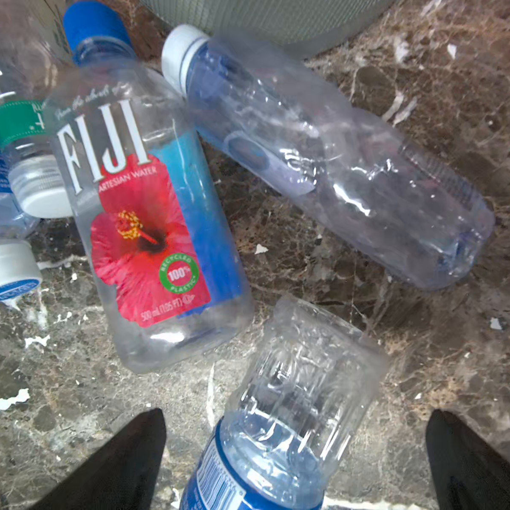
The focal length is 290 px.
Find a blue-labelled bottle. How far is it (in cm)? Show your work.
Location: (298, 404)
Edges: (229, 399), (343, 454)
Apparent size = √((343 - 229)² + (454 - 399)²) = 127 px
Real size ≈ 5.7 cm
Distance from the camera = focal length · real size / apparent size = 290 · 5.7 / 127 = 13.0 cm
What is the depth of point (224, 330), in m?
0.134
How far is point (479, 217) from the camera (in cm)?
12.6
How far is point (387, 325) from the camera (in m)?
0.177
